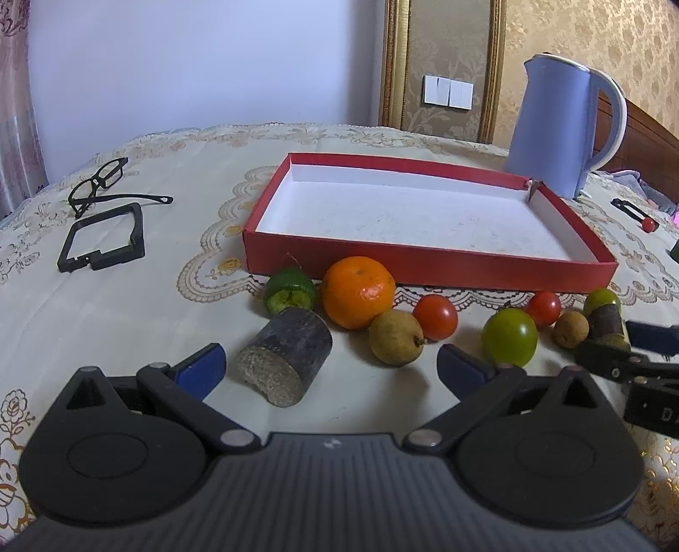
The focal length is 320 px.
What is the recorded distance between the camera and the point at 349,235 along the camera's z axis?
0.263 metres

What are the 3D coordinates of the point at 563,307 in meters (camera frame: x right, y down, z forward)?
(0.175, 0.026, 0.205)

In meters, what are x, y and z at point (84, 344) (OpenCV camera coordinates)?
(-0.159, 0.044, 0.151)

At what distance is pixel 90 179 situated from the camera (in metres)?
0.316

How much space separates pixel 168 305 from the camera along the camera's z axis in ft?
0.618

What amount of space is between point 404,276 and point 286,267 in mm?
78

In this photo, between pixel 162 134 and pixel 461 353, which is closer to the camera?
pixel 461 353

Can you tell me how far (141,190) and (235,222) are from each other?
18.3 cm

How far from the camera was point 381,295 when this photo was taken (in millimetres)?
174

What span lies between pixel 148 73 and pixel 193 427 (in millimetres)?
1059

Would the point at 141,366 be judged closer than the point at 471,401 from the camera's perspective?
No

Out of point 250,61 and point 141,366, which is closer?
point 141,366

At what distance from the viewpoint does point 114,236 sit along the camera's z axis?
253 millimetres

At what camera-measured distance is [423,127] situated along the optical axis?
0.876m

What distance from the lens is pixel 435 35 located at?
27.86 inches

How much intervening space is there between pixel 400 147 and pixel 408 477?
54.8 centimetres

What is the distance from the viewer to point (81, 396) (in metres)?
0.066
